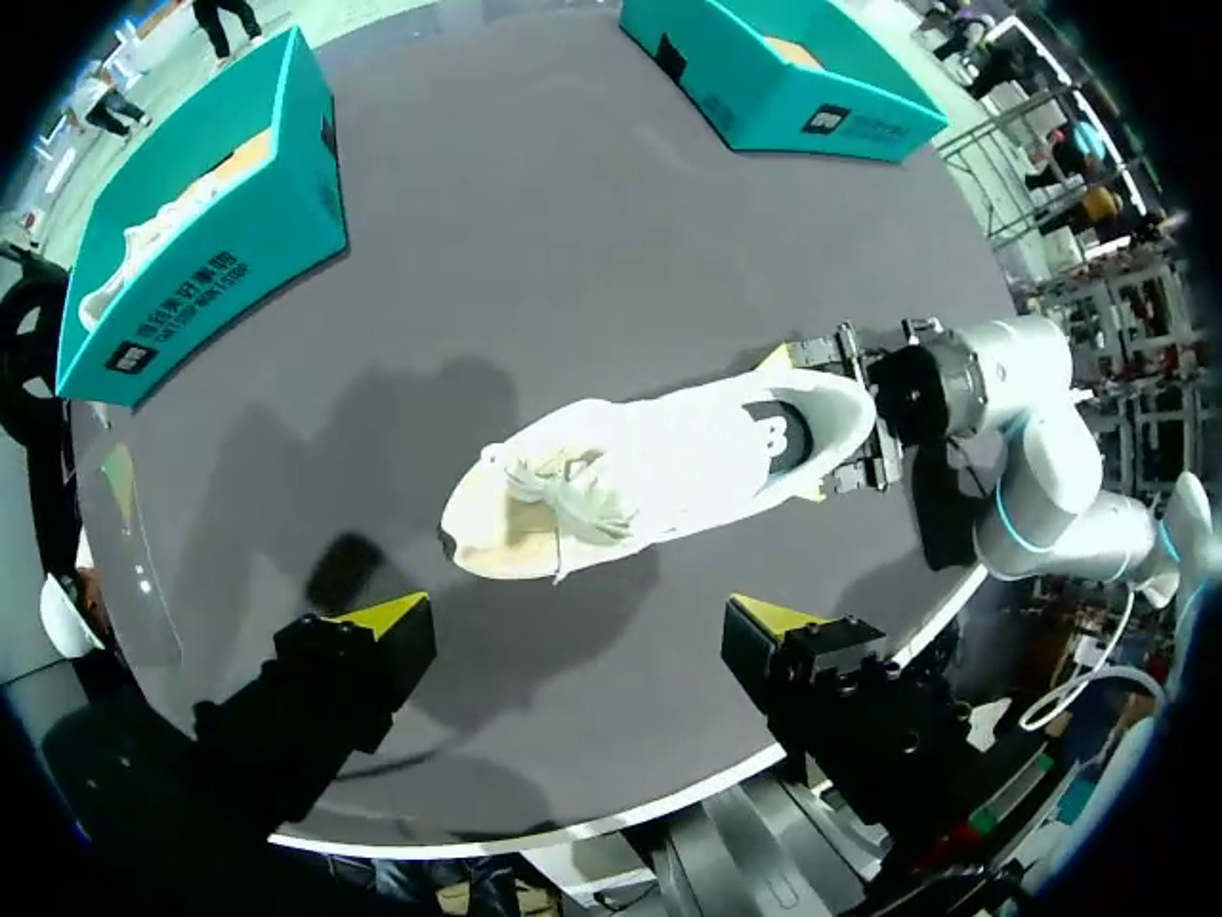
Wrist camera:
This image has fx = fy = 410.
- Is the shoe near (600, 482) more than 3.8 cm wide, edge to edge?
- yes
- Is it the insole near (795, 438) or the shoe near (600, 482) that's farther from the camera?
- The insole sits farther back.
- Estimate, in the real 3D scene, the distance from the shoe near (600, 482) to the insole near (795, 438). Measure in cm.
- About 16.1 cm apart.
